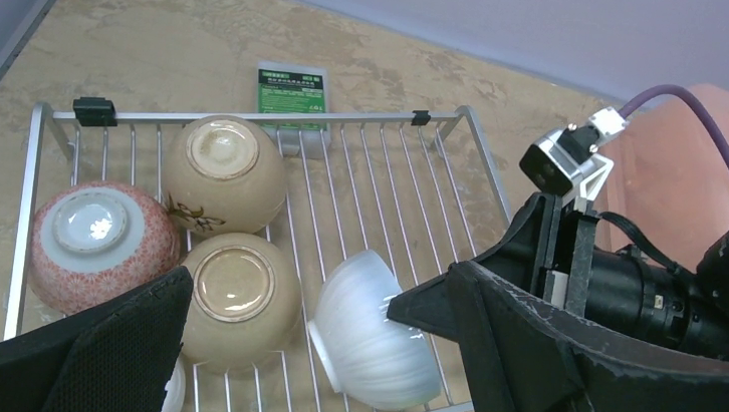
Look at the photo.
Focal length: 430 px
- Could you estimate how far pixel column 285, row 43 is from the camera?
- approximately 573 millimeters
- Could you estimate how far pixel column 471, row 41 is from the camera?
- approximately 678 millimeters
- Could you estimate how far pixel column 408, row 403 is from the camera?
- approximately 276 millimeters
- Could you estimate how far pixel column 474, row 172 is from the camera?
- approximately 564 millimeters
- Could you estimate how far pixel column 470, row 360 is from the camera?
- approximately 127 millimeters
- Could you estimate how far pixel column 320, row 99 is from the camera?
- approximately 489 millimeters
